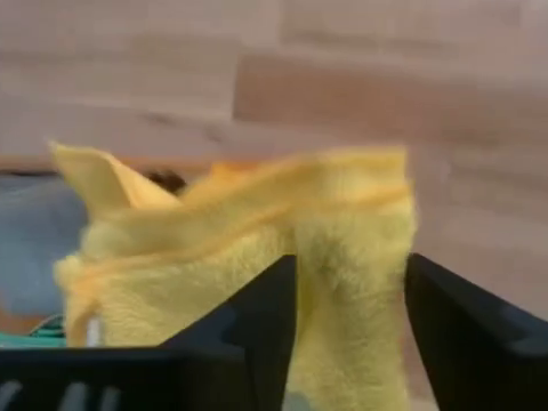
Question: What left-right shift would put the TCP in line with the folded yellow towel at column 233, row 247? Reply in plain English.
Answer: To be in line with the folded yellow towel at column 233, row 247, the fingertips should slide 3.5 centimetres left.

